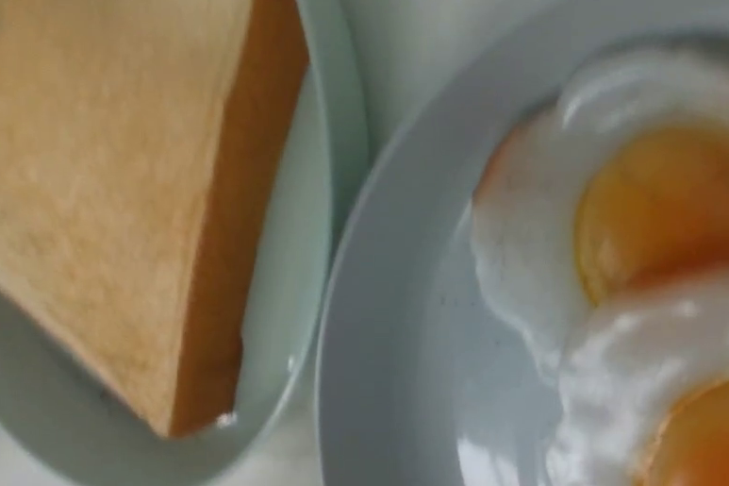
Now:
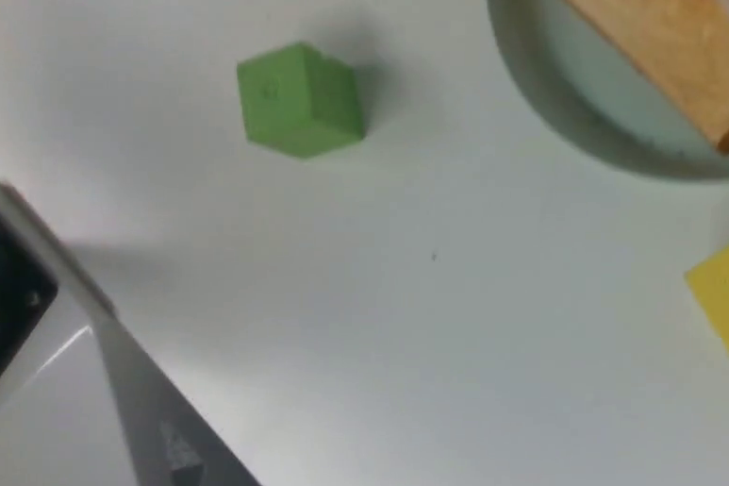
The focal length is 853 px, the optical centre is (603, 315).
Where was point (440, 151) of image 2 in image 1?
[5, 455]
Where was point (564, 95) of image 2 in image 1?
[55, 373]
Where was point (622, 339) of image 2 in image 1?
out of view
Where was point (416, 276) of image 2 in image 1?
out of view
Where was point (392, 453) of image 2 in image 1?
out of view
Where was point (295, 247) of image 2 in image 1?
out of view
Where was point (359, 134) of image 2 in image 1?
out of view
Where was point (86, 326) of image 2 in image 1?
out of view
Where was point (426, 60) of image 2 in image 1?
out of view
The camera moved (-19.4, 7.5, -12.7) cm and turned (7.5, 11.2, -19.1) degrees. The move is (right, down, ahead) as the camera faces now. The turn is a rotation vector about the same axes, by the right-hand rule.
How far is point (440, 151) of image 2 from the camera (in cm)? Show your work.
Match in image 1: (5, 455)
Lens distortion: small
With the camera's turn undone = (5, 455) rotated by (-7.5, -11.2, 19.1) degrees = (-336, 328)
Parallax in x = -336 − 440 = -776 px
Pixels from centre = -336 − 603 = -939 px
Depth = (focal length × move right − pixels from centre × move ahead) ÷ parallax = (853 × (-19.4) − (-939) × (-12.7)) ÷ (-776) = (-16548.2 − 11925.3) ÷ (-776) = -28473.5 ÷ (-776) = 36.7 cm
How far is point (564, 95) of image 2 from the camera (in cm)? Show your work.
Match in image 1: (55, 373)
Lens distortion: small
With the camera's turn undone = (55, 373) rotated by (-7.5, -11.2, 19.1) degrees = (-224, 258)
Parallax in x = -224 − 564 = -788 px
Pixels from centre = -224 − 603 = -827 px
Depth = (focal length × move right − pixels from centre × move ahead) ÷ parallax = (853 × (-19.4) − (-827) × (-12.7)) ÷ (-788) = (-16548.2 − 10502.9) ÷ (-788) = -27051.1 ÷ (-788) = 34.3 cm
